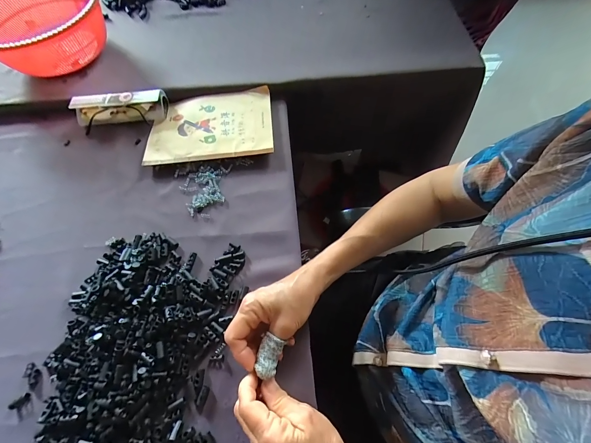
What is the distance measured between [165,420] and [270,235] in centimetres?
24.1

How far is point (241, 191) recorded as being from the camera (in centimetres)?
41.0

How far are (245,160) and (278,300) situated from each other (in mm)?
246

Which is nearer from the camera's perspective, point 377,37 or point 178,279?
point 178,279

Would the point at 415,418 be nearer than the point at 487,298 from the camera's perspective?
No

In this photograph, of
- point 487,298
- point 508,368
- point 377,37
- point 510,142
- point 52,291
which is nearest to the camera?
point 508,368

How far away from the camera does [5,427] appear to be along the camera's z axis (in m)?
0.298

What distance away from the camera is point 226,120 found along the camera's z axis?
456mm

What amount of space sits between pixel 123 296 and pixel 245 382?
18.9 cm

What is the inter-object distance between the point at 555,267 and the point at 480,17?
0.855 meters

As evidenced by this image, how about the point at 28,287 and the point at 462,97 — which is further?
the point at 462,97

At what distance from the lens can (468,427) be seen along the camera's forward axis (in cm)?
23.1

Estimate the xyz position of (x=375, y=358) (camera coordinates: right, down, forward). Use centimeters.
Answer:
(9.8, 16.9, 32.6)

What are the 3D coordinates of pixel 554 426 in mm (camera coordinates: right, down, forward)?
(167, 132, 170)

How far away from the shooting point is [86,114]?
1.546 feet

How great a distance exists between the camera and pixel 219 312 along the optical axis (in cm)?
33.2

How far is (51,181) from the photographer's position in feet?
1.404

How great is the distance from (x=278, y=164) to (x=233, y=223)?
0.121 metres

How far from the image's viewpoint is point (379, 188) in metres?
0.812

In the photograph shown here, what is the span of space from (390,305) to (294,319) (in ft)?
0.462

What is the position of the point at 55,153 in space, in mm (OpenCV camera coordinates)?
(-415, -118, 456)

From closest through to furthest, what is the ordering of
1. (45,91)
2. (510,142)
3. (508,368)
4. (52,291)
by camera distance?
(508,368)
(510,142)
(52,291)
(45,91)

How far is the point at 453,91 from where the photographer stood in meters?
0.524
